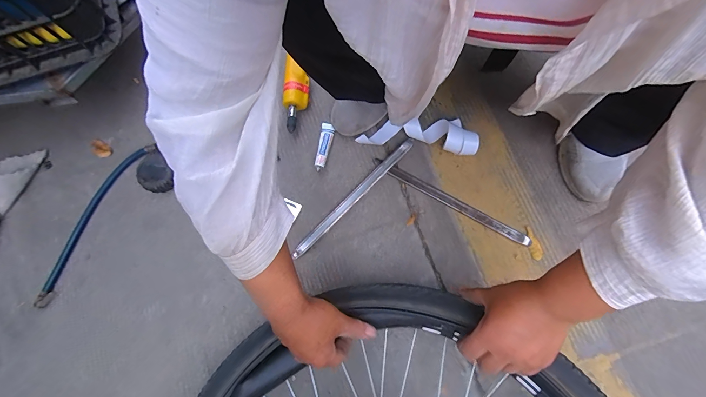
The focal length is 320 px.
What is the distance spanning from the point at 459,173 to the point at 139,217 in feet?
1.90

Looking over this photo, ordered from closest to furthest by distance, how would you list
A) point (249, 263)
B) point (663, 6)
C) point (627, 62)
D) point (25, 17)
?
1. point (663, 6)
2. point (627, 62)
3. point (249, 263)
4. point (25, 17)

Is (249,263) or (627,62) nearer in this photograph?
(627,62)

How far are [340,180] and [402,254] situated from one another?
16.9 cm

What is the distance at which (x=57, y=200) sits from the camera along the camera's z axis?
0.58m

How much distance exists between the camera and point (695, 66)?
0.20m

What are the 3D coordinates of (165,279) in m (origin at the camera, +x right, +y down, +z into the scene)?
(-0.321, 0.138, 0.543)

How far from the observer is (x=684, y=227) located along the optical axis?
0.23 meters

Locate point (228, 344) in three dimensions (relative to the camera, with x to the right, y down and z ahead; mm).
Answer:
(-203, 238, 518)

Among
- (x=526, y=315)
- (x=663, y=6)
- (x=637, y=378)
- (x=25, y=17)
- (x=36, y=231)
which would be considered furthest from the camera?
(x=36, y=231)

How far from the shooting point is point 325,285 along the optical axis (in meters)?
0.54

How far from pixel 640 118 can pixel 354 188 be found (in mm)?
428

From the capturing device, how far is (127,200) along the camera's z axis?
1.890 ft

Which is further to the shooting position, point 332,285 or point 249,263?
point 332,285

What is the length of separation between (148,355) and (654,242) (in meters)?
0.67

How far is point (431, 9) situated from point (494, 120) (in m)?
0.45

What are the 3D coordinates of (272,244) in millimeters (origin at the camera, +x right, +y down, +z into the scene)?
(-74, 42, 292)

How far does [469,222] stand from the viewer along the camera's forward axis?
53.9 cm

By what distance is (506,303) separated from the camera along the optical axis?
1.150ft

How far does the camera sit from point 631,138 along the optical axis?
474 mm

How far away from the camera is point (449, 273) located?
51.7 centimetres

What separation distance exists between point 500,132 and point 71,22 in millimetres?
676
